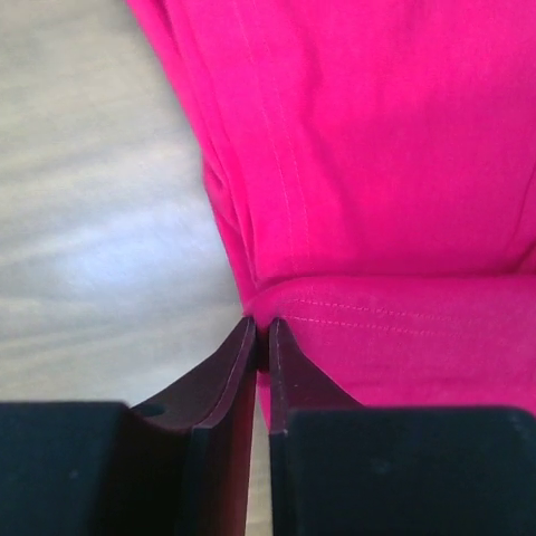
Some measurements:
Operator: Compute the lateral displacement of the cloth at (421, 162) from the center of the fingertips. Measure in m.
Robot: right: 0.063m
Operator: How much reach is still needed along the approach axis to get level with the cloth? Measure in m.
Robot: 0.066m
